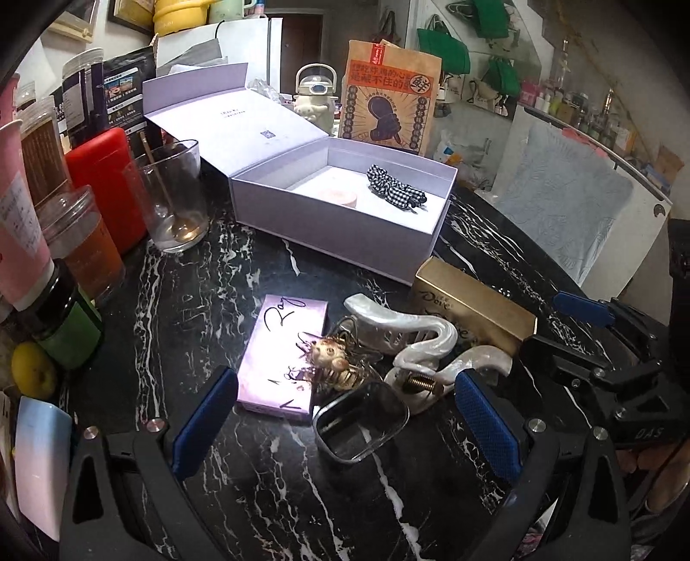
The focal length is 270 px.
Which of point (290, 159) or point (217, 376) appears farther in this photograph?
point (290, 159)

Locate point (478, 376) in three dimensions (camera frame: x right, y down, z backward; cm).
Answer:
(5.6, 3.6, -9.7)

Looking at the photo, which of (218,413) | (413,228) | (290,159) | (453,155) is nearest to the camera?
(218,413)

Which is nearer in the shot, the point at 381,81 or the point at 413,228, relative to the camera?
the point at 413,228

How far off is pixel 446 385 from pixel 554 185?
886mm

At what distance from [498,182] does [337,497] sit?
6.492ft

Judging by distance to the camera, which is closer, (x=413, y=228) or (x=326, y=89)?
(x=413, y=228)

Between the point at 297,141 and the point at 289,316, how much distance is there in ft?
0.938

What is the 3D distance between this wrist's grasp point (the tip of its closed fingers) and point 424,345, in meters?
0.054

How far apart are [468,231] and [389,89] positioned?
0.852 ft

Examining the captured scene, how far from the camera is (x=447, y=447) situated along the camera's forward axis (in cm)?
14.2

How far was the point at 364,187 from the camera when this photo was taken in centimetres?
37.1

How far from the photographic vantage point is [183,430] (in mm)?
63

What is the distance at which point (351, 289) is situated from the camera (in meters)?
0.233

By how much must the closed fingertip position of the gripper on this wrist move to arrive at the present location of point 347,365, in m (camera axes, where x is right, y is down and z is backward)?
(0.002, 0.005, -0.008)

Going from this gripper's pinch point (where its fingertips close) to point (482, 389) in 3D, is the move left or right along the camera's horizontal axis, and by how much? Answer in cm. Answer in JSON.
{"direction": "right", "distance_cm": 5.5}

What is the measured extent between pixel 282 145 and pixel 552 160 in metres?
0.862

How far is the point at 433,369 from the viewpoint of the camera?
0.152 m

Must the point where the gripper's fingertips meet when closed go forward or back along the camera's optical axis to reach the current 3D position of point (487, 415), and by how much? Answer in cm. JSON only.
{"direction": "back", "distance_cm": 5.4}

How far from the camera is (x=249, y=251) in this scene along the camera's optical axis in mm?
261

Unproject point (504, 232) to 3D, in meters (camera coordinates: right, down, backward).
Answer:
(0.237, -0.088, -0.334)

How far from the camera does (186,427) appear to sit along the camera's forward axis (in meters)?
0.065

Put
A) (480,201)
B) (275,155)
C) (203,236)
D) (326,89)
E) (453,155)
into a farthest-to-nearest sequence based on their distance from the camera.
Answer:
(453,155)
(326,89)
(480,201)
(275,155)
(203,236)

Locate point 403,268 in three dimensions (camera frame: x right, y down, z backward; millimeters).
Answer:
(53, -21, -231)

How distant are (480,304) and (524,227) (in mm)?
782

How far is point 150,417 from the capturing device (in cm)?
13.4

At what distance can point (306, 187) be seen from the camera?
36.0 cm
